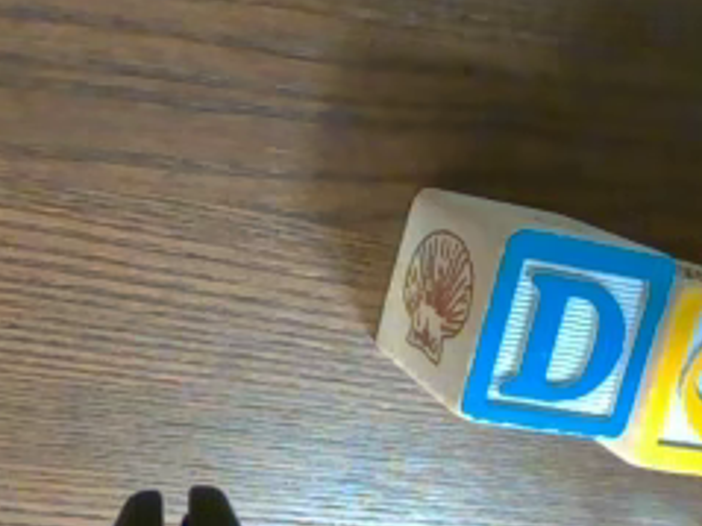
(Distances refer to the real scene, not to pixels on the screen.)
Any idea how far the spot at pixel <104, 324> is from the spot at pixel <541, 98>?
Roughly 8.6 cm.

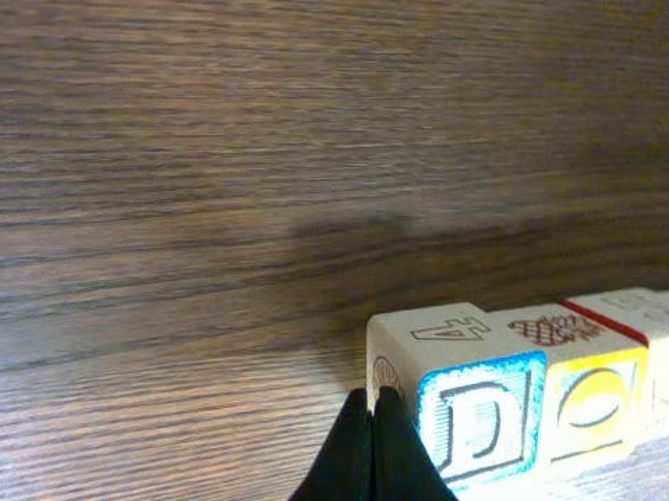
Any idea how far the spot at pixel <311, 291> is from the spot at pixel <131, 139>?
Roughly 4.9 cm.

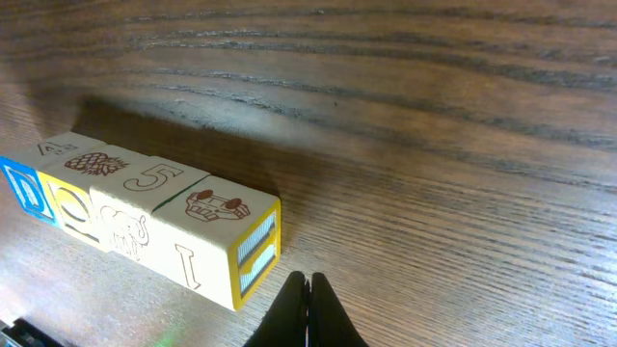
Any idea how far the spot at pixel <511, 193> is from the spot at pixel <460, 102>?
Roughly 2.6 cm.

